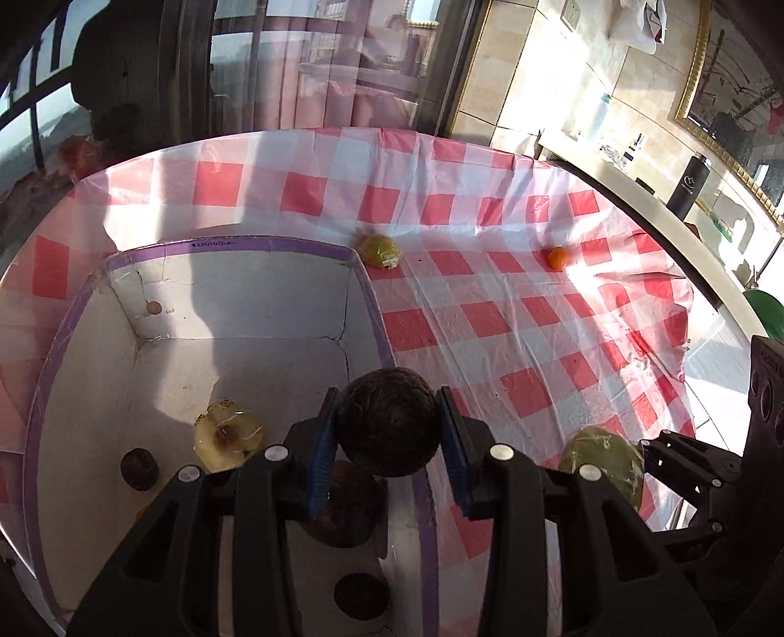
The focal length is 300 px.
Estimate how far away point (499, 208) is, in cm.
49.1
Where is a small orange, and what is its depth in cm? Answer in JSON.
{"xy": [559, 255], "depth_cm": 49.0}
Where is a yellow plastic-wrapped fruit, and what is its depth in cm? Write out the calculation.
Pixel: (377, 251)
Opposite edges: (359, 246), (399, 257)
Span in pixels = √((399 − 359)² + (257 − 246)²) = 41 px
True span ≈ 5.7 cm
Depth = focal length × true span / span in pixels = 300 × 5.7 / 41 = 41.7 cm
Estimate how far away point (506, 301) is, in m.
0.417
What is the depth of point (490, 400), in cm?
30.5
